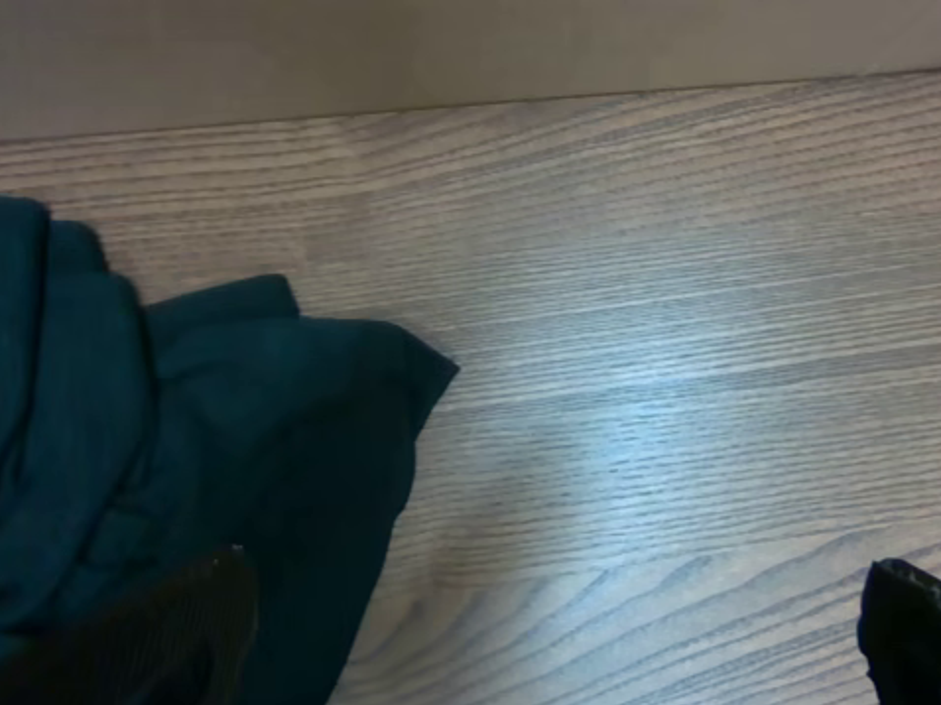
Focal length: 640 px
Should you shift left or right to be lined up with the black garment located at 186,426? Use a full sentence.
Answer: Horizontally, the black garment located at 186,426 is offset from the gripper to the left.
How far must the jaws travel forward to reach the level of the black garment located at 186,426? Use a full sentence.
Answer: The fingertips would draw level with the black garment located at 186,426 after a forward move of 184 mm.
